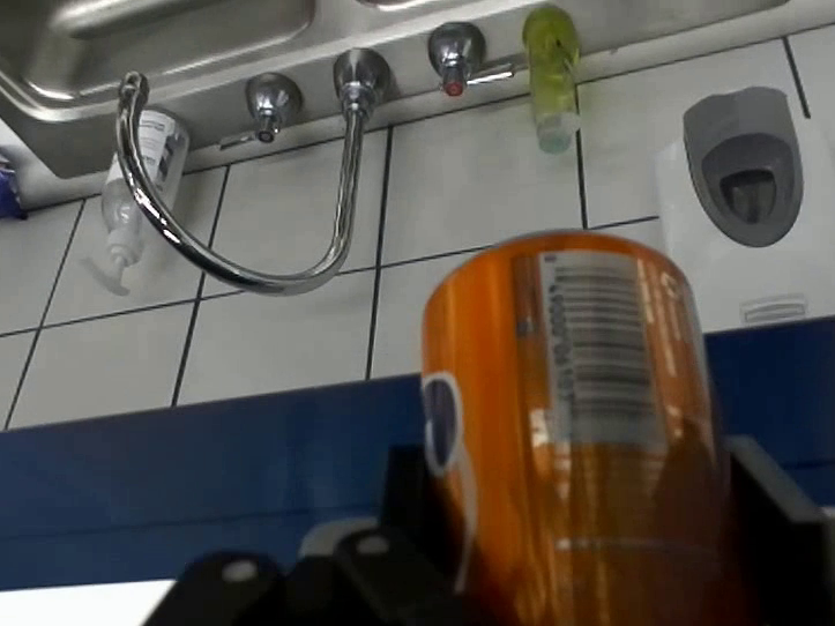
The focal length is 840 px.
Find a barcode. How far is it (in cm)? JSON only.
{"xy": [602, 348], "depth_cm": 14.4}
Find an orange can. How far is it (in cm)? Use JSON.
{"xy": [584, 452], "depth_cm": 13.6}
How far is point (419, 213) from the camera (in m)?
0.857
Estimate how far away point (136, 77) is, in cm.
66.0
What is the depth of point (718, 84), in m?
0.822
